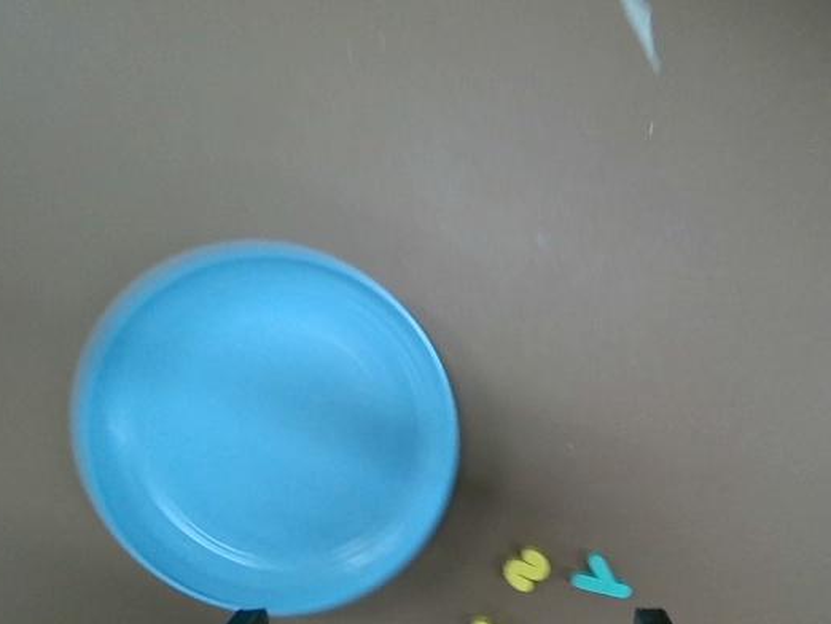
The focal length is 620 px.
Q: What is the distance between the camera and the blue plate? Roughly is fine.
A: 342 mm
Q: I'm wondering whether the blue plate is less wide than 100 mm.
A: no
